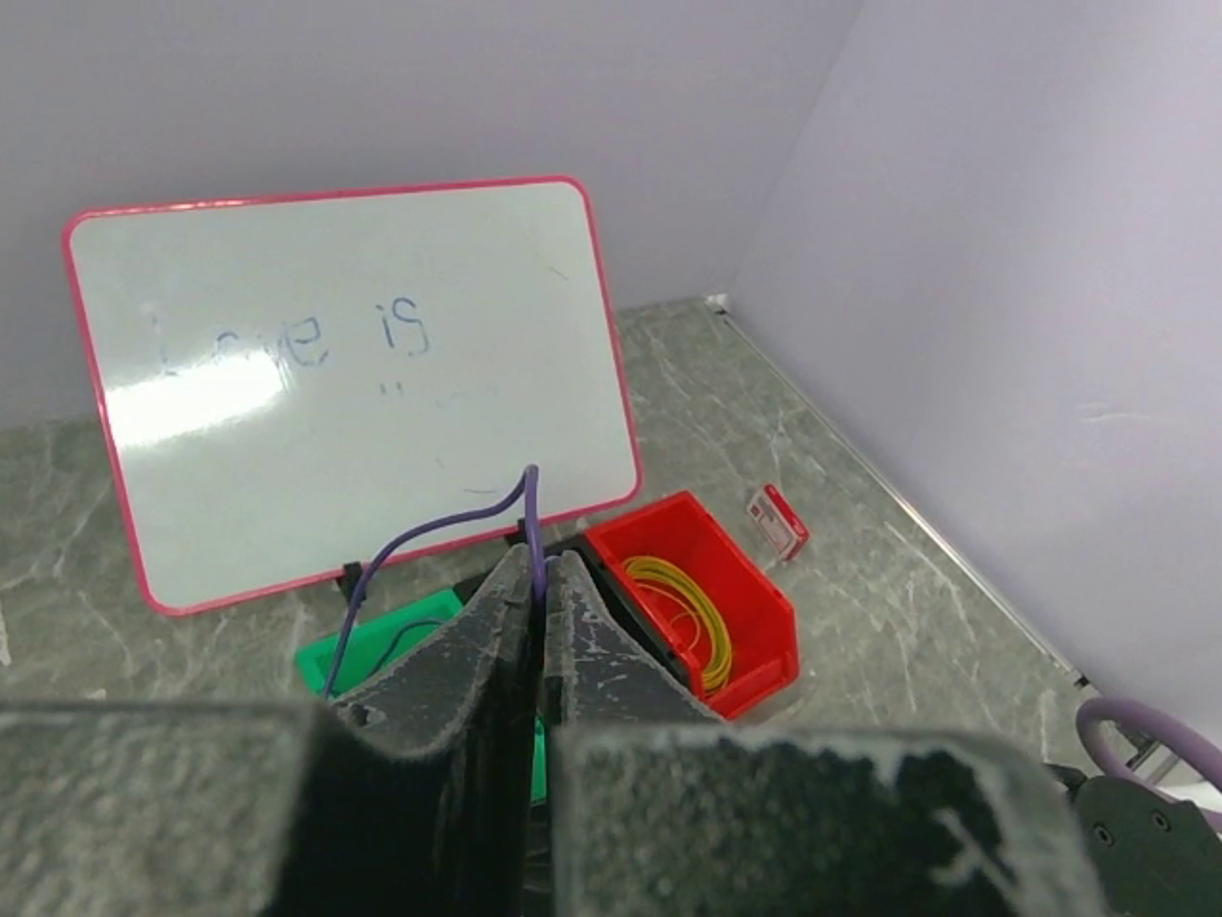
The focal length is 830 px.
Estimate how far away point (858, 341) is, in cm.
97.9
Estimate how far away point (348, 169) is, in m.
0.692
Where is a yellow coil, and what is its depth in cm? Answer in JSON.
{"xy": [674, 587], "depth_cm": 74.0}
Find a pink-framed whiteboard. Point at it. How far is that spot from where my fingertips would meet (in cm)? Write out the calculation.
Where the fingertips would meet: at (546, 560), depth ≈ 14.9 cm
Pink-framed whiteboard: at (348, 342), depth ≈ 65.5 cm
Ahead = object depth - fingertip depth = 65.5 - 14.9 = 50.6 cm
Right of the fingertips ≈ -17.8 cm
Down from the fingertips ≈ -11.3 cm
Straight-line distance = √(ahead² + right² + down²) = √(50.6² + (-17.8)² + (-11.3)²) = 54.8 cm
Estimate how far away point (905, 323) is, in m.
0.922
